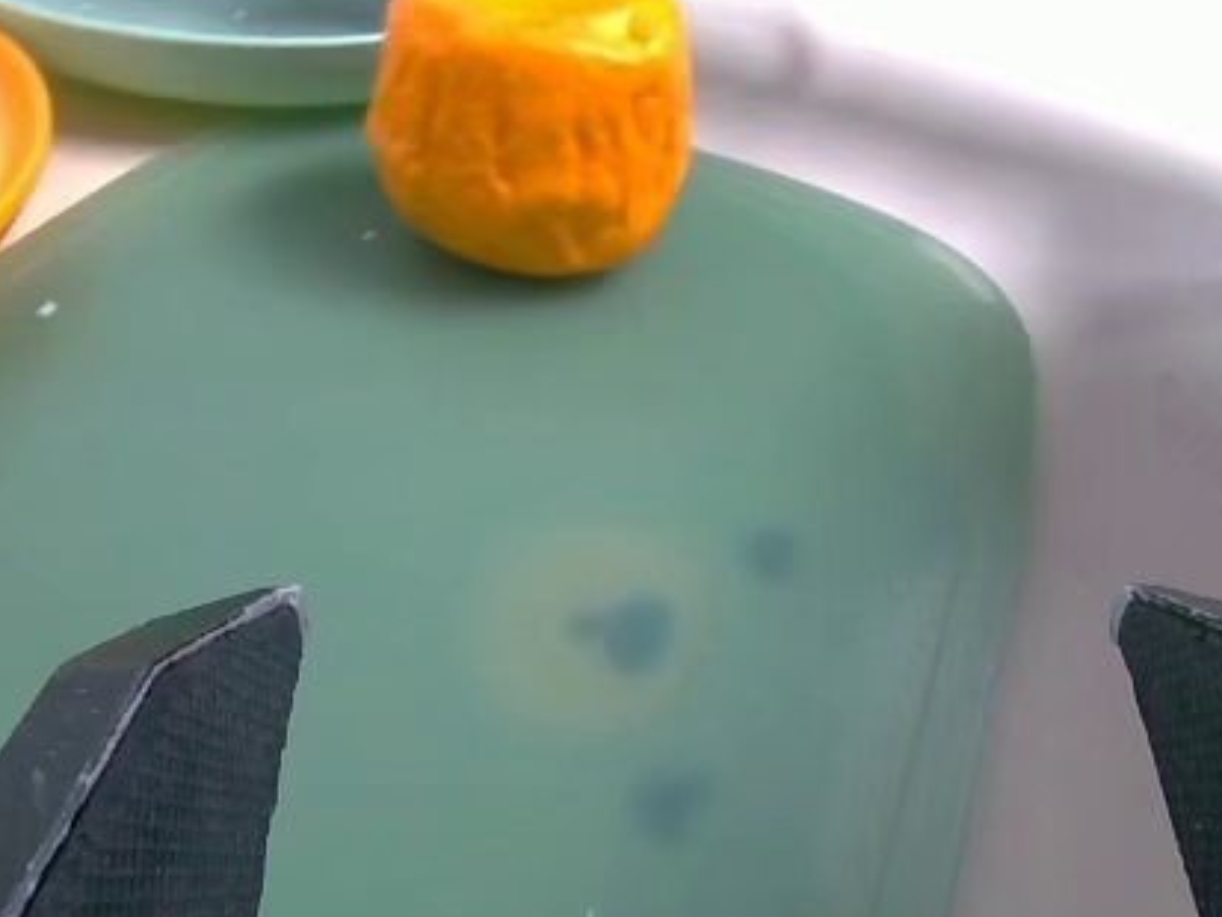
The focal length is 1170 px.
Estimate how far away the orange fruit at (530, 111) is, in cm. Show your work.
Actual size: about 6.6 cm
Endpoints: (372, 102), (691, 121)
Size in the image = sqrt((691 - 372)^2 + (121 - 102)^2) = 320 px
Distance from the camera = focal length * actual size / size in the image = 1170 * 6.6 / 320 = 24.1 cm
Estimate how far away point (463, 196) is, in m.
0.24
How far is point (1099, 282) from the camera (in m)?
0.28
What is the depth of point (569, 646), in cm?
18.3
